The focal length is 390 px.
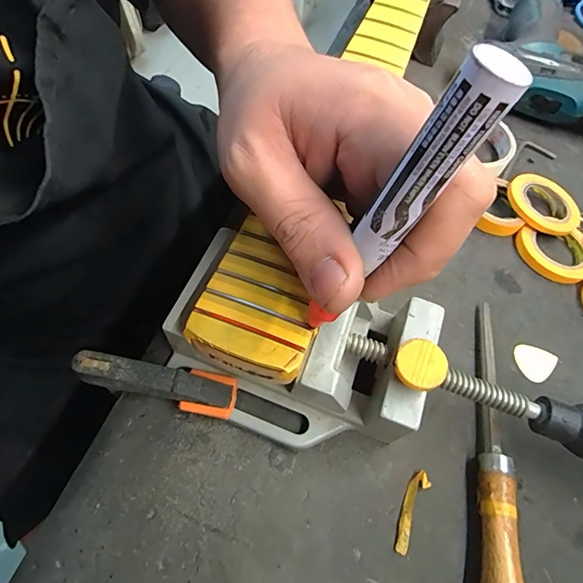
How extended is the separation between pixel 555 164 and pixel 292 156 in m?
0.334

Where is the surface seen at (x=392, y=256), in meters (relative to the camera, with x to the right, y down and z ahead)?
(0.033, -0.012, 0.130)

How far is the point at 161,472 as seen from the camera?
0.660ft

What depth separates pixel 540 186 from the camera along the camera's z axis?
1.068ft

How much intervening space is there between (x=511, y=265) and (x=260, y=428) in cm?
22.2

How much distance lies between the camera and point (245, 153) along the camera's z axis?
0.145m

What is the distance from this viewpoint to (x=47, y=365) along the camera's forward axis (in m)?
0.382

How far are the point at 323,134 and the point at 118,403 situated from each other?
0.179m

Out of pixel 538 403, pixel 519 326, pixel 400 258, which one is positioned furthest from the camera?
pixel 519 326

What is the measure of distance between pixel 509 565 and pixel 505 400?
7.4 centimetres

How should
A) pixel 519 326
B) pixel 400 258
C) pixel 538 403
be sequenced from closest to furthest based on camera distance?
pixel 400 258
pixel 538 403
pixel 519 326

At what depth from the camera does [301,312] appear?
0.188 meters

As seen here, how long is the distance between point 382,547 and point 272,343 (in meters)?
0.117

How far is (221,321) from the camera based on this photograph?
182 mm

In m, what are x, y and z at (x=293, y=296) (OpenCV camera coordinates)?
(0.001, 0.002, 0.191)

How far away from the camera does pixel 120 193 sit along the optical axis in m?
0.335

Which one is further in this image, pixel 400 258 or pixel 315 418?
pixel 315 418

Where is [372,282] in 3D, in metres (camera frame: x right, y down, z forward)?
(0.028, -0.003, 0.135)

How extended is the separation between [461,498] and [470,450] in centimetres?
2.7

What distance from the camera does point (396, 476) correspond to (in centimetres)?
21.3

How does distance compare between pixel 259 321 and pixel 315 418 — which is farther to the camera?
pixel 315 418

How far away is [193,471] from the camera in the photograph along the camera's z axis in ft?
0.667
